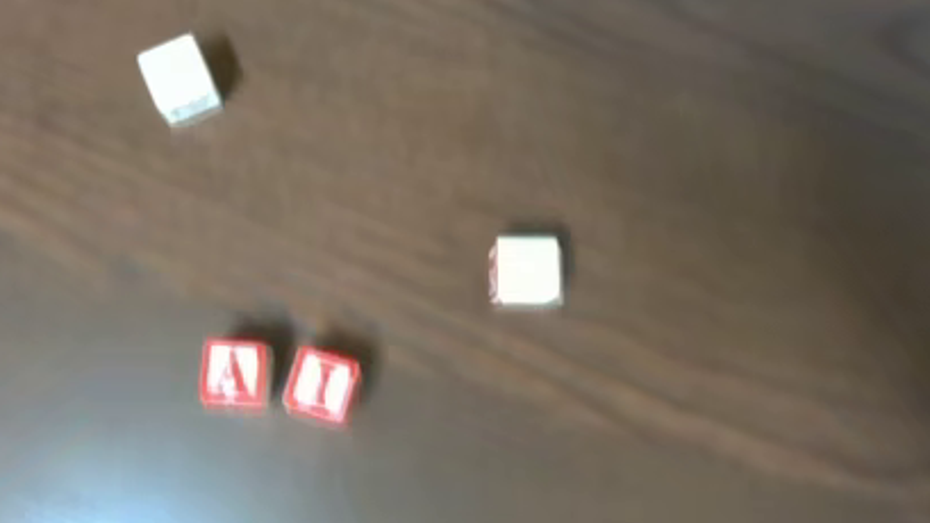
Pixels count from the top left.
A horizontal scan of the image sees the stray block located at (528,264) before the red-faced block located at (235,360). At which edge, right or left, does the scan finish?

Left.

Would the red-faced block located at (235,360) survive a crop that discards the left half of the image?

No.

